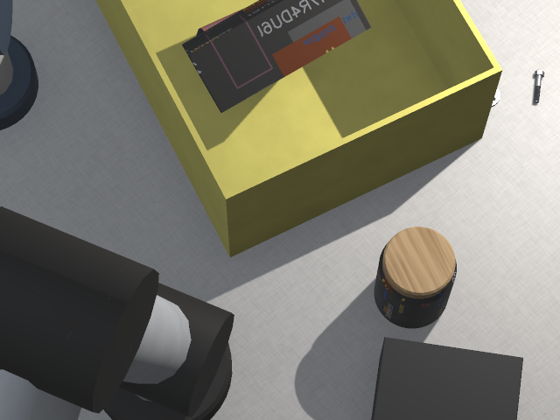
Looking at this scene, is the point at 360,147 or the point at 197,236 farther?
the point at 197,236

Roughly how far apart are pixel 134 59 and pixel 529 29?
0.435 metres

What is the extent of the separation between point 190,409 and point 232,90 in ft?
1.042

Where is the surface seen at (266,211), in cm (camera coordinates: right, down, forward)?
(-1.4, 0.1, 166.7)

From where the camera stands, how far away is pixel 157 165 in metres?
1.777

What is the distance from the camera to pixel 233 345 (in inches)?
67.26

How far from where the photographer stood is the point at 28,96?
177.1cm

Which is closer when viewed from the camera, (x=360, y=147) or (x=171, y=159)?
(x=360, y=147)

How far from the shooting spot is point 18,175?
5.816 feet

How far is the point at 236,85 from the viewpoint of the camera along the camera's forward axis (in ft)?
5.417

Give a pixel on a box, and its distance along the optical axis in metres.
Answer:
(269, 44), 1.647 metres

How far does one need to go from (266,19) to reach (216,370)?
0.347 meters

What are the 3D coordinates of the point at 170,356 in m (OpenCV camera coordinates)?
(-0.095, 0.127, 1.454)

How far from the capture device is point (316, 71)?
71.40 inches

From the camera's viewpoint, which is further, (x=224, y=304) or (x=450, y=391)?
(x=224, y=304)

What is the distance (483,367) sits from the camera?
1.617 metres

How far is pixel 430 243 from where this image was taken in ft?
5.351

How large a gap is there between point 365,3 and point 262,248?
306 millimetres
